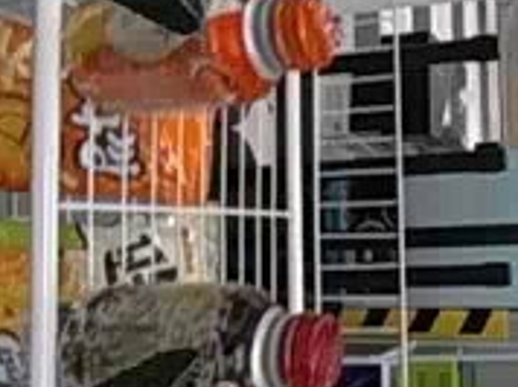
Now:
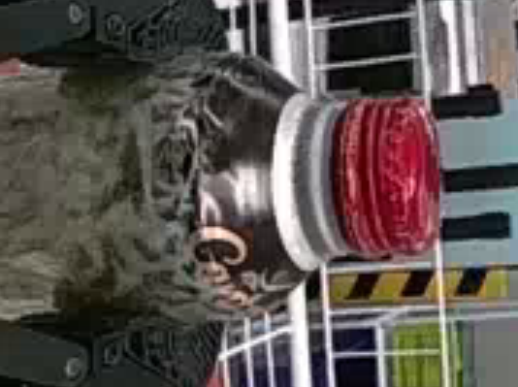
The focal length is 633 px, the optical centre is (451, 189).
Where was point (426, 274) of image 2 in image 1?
[432, 313]
